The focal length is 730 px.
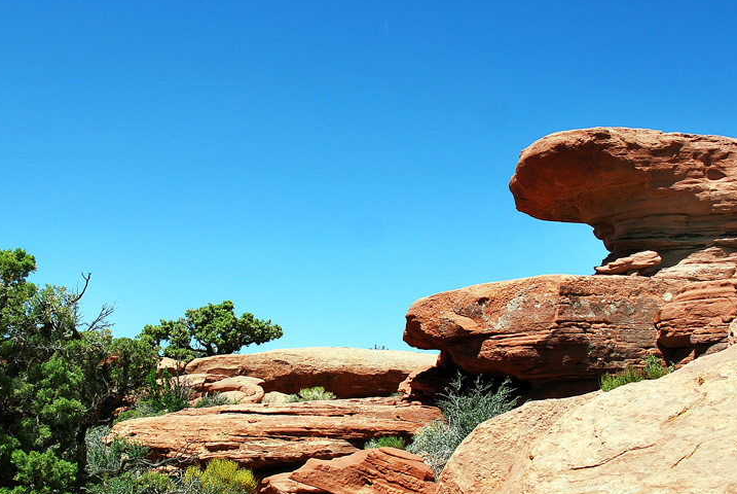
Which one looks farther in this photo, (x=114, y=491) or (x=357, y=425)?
(x=357, y=425)

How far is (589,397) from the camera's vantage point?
230 inches

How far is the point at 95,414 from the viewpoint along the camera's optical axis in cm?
868

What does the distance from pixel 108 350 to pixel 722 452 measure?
21.8 ft

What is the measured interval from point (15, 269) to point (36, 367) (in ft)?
3.58

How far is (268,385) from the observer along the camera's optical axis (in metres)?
19.7

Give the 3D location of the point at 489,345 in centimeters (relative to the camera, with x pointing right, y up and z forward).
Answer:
(211, -175, 1299)

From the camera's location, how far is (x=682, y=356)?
12345 millimetres

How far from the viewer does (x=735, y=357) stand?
5.30 m

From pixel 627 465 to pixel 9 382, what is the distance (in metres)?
5.97

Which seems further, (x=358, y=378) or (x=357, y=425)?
(x=358, y=378)

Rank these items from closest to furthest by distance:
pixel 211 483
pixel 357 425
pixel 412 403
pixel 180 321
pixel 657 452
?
1. pixel 657 452
2. pixel 211 483
3. pixel 357 425
4. pixel 412 403
5. pixel 180 321

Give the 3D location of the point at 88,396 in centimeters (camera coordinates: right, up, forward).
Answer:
(-347, -186, 873)

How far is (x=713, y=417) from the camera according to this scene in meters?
4.40

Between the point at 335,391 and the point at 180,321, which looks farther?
the point at 180,321

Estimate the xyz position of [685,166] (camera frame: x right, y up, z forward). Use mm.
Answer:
(6292, 1577, 15289)

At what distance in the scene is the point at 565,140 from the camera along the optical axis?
15090 millimetres

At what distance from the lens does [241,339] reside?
3079cm

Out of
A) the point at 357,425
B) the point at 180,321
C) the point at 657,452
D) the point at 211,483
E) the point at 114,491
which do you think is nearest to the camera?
the point at 657,452

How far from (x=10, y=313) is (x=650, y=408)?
614 cm

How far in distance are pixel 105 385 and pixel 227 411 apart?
293 centimetres

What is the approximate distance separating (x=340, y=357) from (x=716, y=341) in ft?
35.2

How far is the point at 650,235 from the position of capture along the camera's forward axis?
15.6 m
